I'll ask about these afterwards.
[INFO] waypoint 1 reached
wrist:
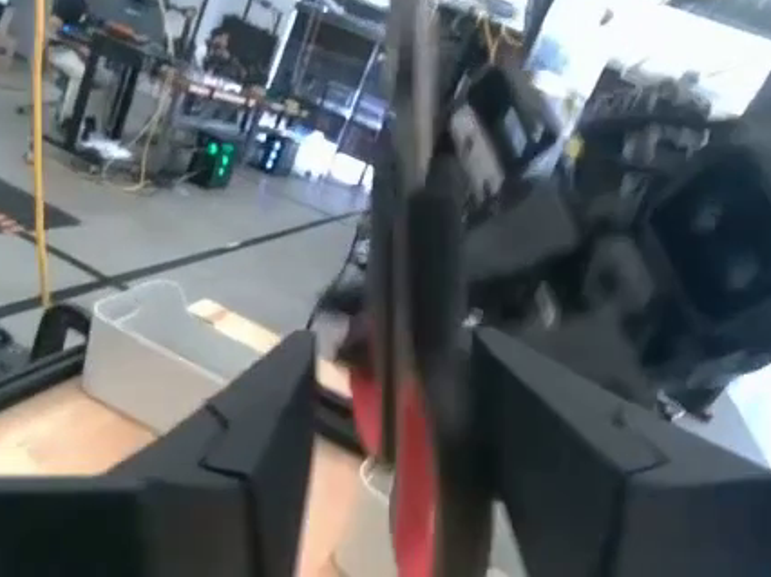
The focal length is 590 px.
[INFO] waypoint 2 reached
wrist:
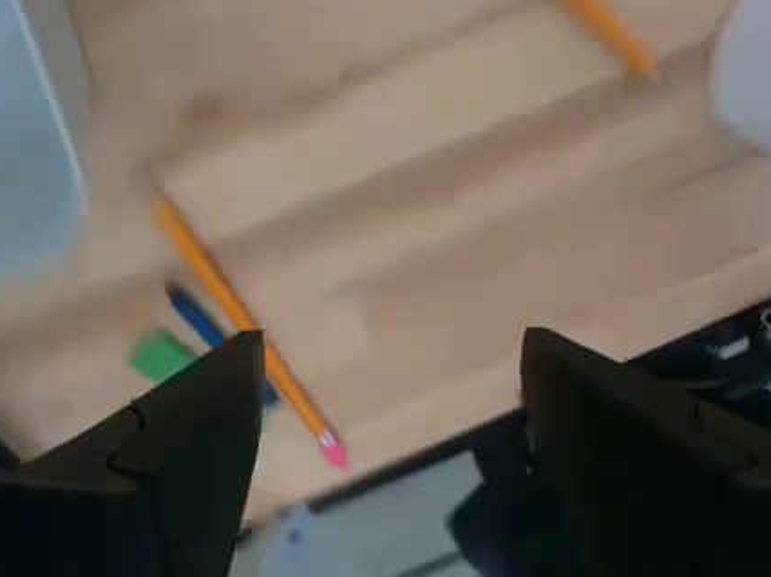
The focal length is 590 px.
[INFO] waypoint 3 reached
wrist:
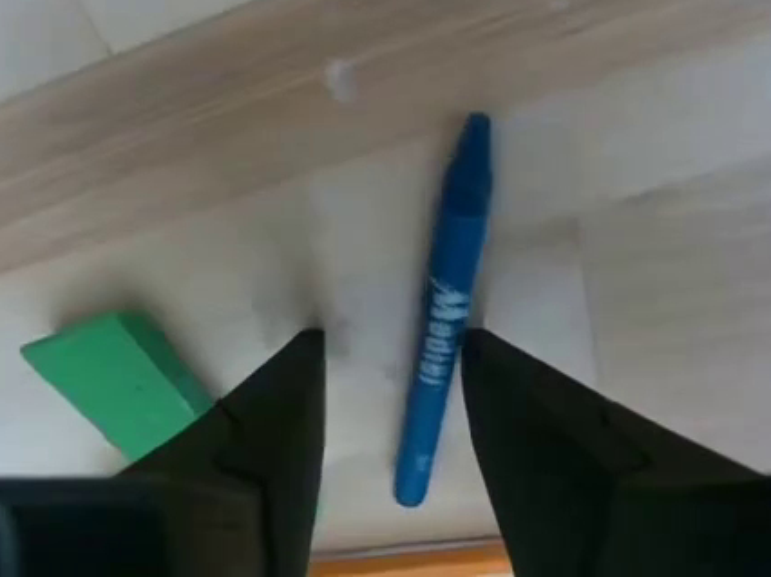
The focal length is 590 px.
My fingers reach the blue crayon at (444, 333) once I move 0.8 centimeters to the right, 0.7 centimeters up and 0.4 centimeters back.
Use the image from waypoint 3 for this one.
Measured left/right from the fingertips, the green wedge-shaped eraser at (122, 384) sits 5.1 centimeters to the left.
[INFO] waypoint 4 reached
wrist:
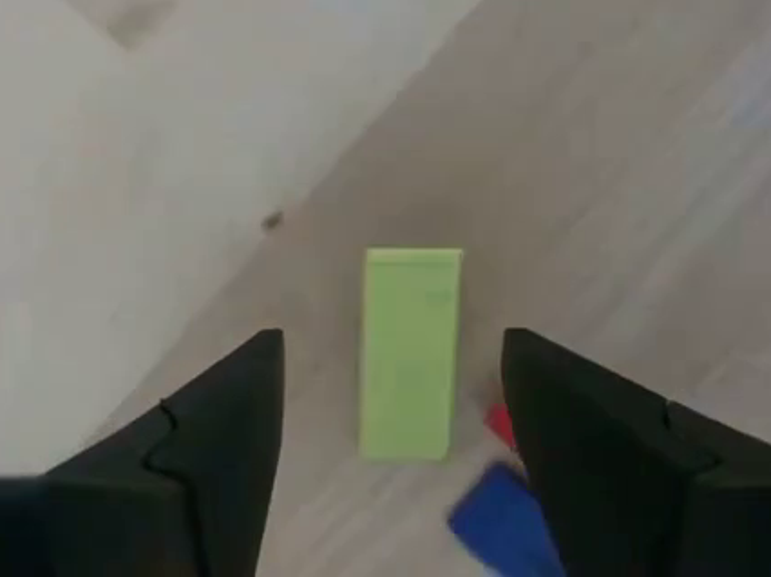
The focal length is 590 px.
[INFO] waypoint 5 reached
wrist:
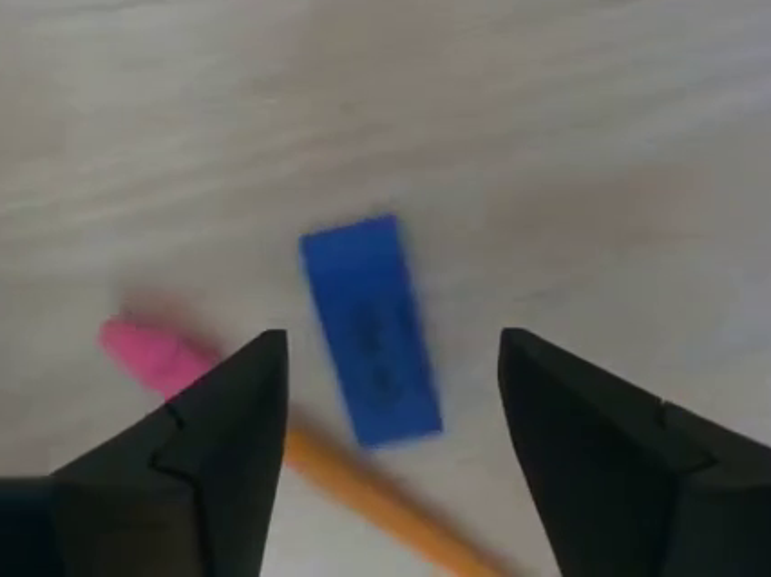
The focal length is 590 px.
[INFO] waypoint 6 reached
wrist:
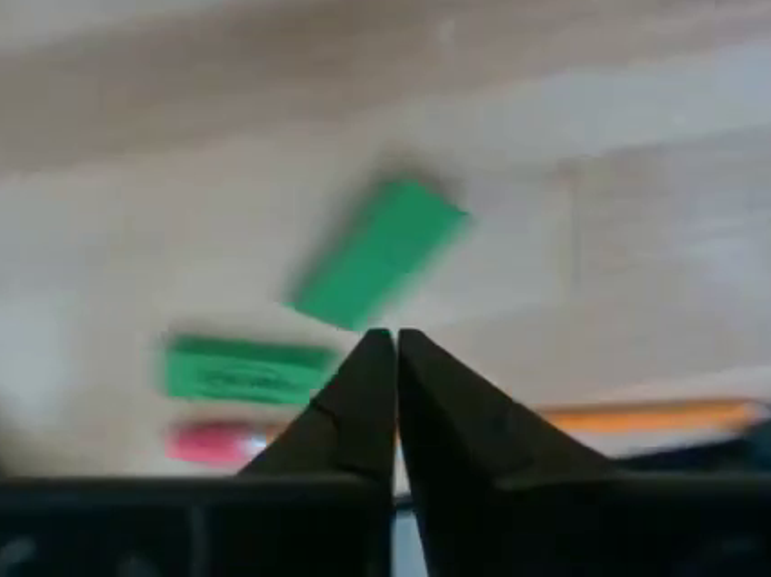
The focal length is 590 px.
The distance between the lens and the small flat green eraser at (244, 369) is 17.1 centimeters.
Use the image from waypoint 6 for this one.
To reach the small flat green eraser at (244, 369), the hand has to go left.
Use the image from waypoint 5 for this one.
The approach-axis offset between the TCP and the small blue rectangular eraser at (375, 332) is 1.5 centimeters.
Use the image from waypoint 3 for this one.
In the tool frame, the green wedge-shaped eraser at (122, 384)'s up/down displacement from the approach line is 0.4 centimeters down.
